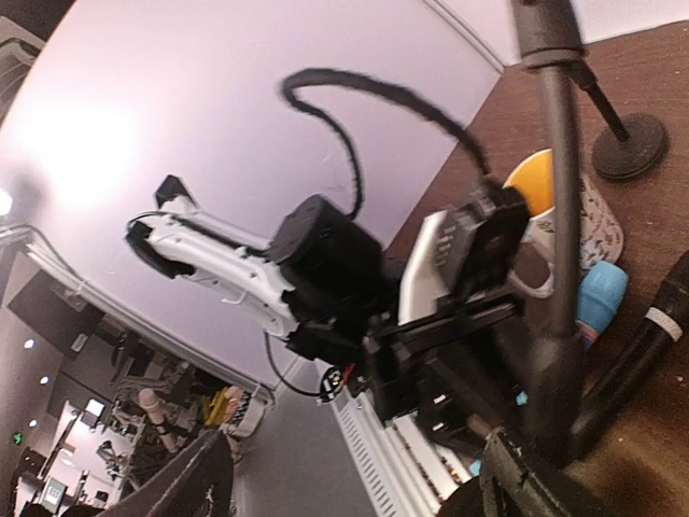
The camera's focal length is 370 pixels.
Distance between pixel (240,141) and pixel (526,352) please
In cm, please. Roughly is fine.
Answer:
about 69 cm
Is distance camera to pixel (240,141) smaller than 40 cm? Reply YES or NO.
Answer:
NO
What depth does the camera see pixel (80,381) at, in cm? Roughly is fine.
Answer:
about 323 cm
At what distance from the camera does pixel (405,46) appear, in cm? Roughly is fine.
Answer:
about 76 cm
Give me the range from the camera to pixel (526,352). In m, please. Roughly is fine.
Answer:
about 0.16 m
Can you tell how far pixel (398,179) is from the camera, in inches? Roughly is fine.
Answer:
about 32 in
